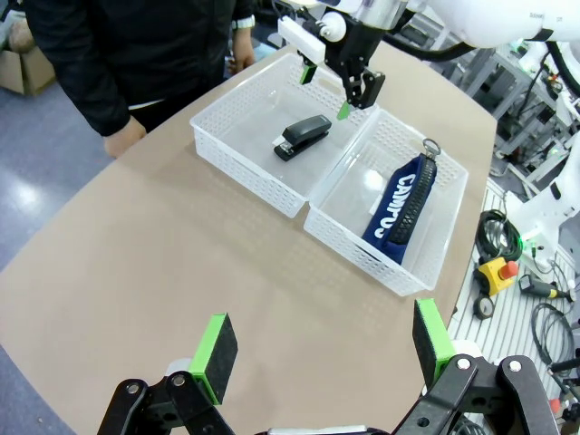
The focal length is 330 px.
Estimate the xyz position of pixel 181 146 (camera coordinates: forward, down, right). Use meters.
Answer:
(0.521, -0.128, -0.183)

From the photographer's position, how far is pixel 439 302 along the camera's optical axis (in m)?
0.508

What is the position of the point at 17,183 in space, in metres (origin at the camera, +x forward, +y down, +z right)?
(1.290, -0.206, -1.435)

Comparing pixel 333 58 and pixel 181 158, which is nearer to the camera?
pixel 333 58

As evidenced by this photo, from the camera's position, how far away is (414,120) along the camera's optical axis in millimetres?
725

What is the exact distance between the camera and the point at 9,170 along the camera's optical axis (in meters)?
1.304

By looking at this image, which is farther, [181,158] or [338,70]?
[181,158]

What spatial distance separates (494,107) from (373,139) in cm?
230.7

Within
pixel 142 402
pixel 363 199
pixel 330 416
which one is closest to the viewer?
pixel 142 402

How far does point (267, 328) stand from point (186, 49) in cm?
51.6

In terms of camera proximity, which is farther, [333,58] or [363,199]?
[363,199]

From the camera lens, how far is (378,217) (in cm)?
53.3

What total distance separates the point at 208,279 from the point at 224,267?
0.028 m

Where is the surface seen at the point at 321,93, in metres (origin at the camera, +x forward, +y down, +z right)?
(0.626, -0.260, 0.061)

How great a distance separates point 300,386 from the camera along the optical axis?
1.288ft

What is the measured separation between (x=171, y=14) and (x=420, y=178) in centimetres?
49.9

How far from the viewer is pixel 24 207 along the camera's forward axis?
1.250m

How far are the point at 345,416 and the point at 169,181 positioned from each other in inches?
16.87

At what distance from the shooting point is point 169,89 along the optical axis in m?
0.605

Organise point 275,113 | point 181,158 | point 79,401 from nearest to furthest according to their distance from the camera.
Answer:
point 79,401, point 181,158, point 275,113

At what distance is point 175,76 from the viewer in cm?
58.6

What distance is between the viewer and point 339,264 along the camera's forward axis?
1.620ft

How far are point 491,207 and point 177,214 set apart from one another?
0.848m
